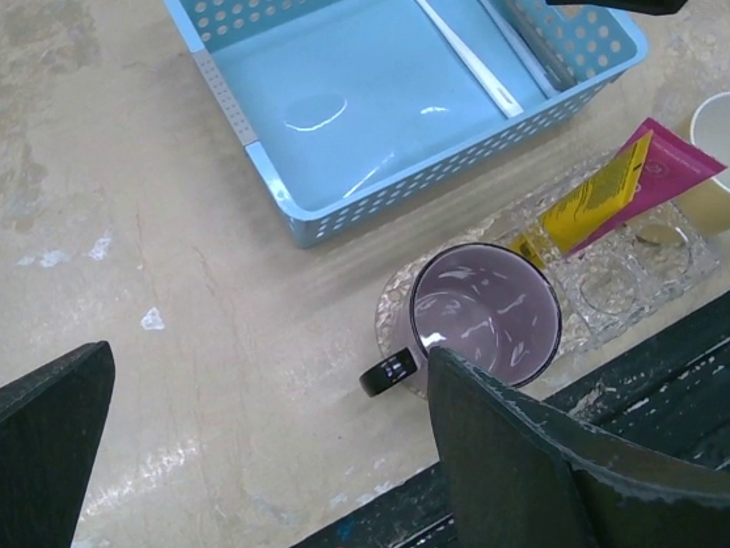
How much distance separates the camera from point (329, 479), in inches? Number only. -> 15.2
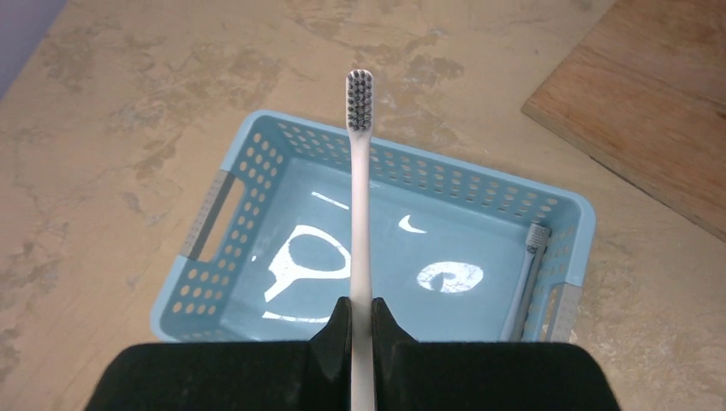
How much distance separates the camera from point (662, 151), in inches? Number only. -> 13.1
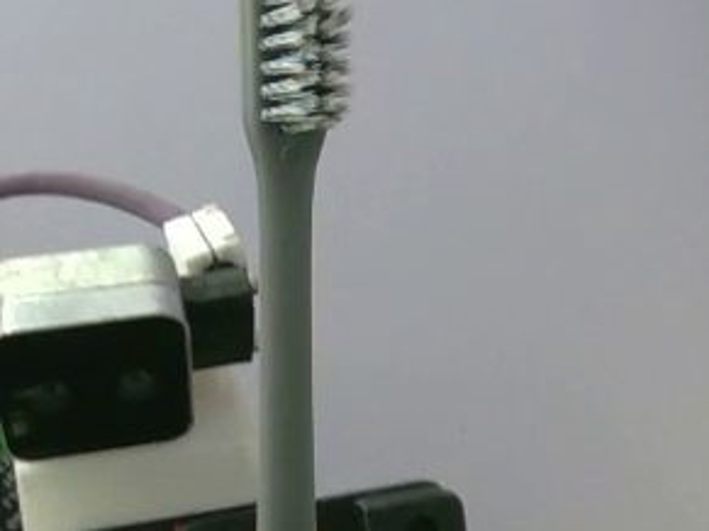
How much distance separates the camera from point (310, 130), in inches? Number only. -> 5.1
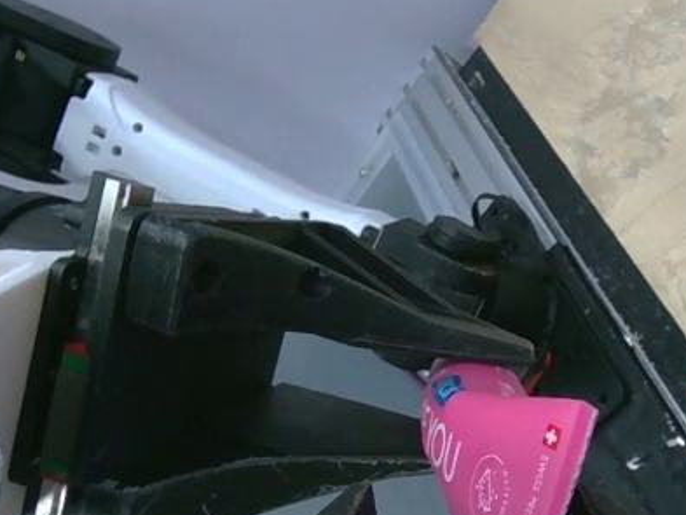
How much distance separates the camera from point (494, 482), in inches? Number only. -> 4.8
